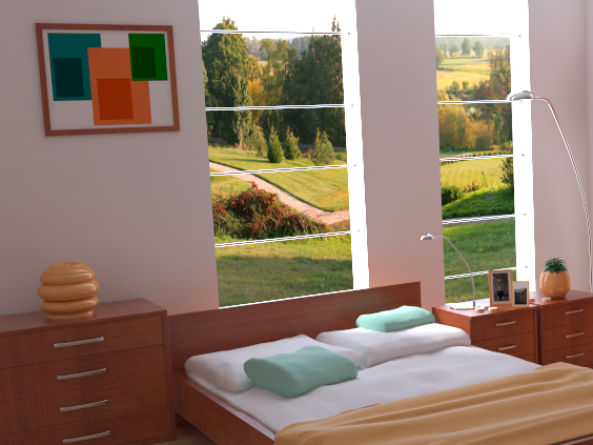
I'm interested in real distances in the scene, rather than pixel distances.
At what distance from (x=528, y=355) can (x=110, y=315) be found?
7.15 feet

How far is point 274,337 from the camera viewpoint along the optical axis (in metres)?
4.77

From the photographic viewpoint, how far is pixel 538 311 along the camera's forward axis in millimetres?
4928

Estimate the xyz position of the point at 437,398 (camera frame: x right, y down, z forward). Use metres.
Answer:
(0.55, 0.69, 3.59)

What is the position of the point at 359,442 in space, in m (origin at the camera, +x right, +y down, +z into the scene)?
(0.22, 0.76, 3.20)

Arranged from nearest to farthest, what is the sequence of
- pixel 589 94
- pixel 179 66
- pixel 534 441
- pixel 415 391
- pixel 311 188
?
pixel 534 441 < pixel 415 391 < pixel 179 66 < pixel 589 94 < pixel 311 188

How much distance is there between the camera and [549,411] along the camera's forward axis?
133 inches

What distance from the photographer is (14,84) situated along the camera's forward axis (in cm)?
444

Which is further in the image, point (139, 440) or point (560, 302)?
point (560, 302)

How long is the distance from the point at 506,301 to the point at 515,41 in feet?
5.77

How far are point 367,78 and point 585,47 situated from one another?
1.60 metres

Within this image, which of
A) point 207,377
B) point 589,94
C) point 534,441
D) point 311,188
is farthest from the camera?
point 311,188

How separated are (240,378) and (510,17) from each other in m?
3.05

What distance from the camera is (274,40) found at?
7.16 m

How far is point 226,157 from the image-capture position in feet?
23.3

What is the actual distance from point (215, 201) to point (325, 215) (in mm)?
891

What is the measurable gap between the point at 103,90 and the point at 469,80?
3740 millimetres

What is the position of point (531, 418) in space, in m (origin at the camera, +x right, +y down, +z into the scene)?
(0.85, 0.71, 3.29)

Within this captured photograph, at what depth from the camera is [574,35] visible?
19.0 feet

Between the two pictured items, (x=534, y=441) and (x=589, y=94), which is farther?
(x=589, y=94)

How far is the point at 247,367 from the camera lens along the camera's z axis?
402 centimetres

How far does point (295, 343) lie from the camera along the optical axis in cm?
452

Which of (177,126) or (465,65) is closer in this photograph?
(177,126)
